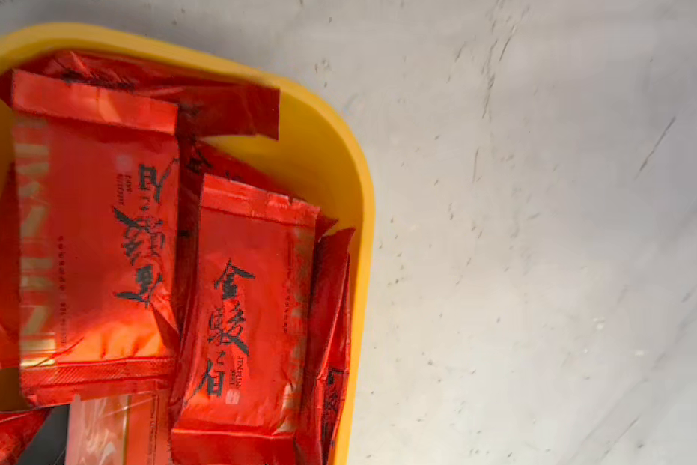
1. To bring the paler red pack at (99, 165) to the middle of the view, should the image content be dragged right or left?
right
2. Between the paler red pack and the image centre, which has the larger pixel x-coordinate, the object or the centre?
the centre
